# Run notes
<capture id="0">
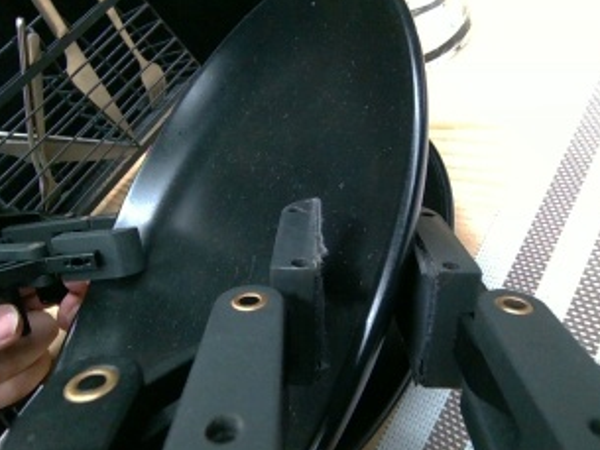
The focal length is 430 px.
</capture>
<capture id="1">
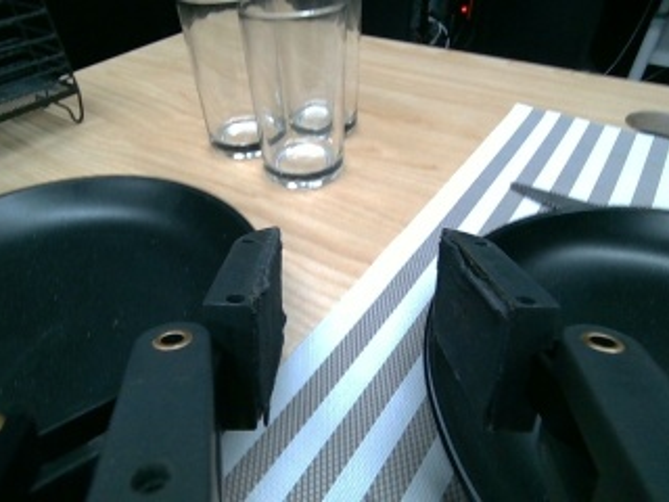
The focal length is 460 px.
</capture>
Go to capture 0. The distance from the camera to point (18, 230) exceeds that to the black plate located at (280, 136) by 4.7 centimeters.
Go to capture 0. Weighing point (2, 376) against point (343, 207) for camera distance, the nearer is point (343, 207).
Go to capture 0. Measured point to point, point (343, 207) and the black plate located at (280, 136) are 7.8 centimeters apart.
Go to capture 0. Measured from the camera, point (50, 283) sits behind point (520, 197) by 4.5 centimeters.
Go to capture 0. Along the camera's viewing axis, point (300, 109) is 18.8 centimeters out.
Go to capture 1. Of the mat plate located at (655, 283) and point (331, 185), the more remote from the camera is point (331, 185).
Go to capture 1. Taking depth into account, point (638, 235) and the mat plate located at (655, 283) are 2.6 centimeters apart.
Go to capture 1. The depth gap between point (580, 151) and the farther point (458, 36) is 149.5 centimeters.
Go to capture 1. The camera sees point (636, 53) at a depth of 161.0 centimeters.
